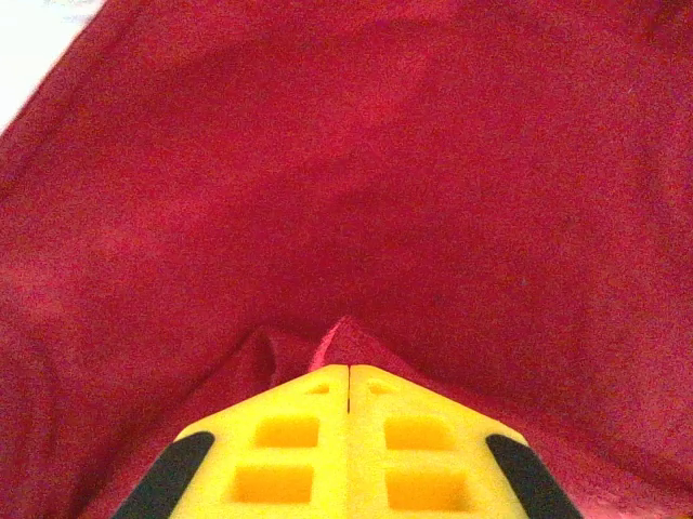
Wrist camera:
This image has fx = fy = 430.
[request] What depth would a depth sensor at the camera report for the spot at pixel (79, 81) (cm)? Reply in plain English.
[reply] The camera is 11.9cm from the spot at pixel (79, 81).
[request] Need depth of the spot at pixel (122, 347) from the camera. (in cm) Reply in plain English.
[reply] It's about 14.1cm away.
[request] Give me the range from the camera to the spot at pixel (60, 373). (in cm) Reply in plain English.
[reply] I'd say 13.7cm.
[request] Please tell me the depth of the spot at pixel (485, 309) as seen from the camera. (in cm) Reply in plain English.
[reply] I'd say 18.8cm.
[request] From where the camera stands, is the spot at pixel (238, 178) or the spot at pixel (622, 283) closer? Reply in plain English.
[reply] The spot at pixel (238, 178) is in front.
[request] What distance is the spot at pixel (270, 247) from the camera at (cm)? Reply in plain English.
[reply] The spot at pixel (270, 247) sits about 14.8cm away.
